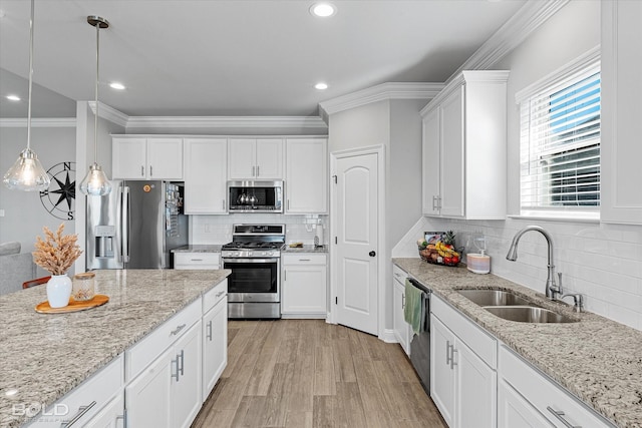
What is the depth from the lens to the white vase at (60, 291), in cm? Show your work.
Edge pixels: (59, 275), (59, 308)
Actual span parallel to the image plane ≈ 16.1 cm
Apparent span = 308 - 275 = 33 px
Focal length ≈ 350 px
Distance = focal length * actual span / apparent span = 350 * 16.1 / 33 = 170.8 cm
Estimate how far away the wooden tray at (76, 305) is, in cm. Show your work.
Edge pixels: (34, 309), (109, 300)
Actual span parallel to the image plane ≈ 36.9 cm
Apparent span = sqrt((109 - 34)^2 + (309 - 300)^2) = 76 px
Distance = focal length * actual span / apparent span = 350 * 36.9 / 76 = 169.9 cm
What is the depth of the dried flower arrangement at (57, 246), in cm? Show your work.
Edge pixels: (64, 224), (34, 262)
Actual span parallel to the image plane ≈ 23.3 cm
Apparent span = sqrt((64 - 34)^2 + (262 - 224)^2) = 48 px
Distance = focal length * actual span / apparent span = 350 * 23.3 / 48 = 169.9 cm
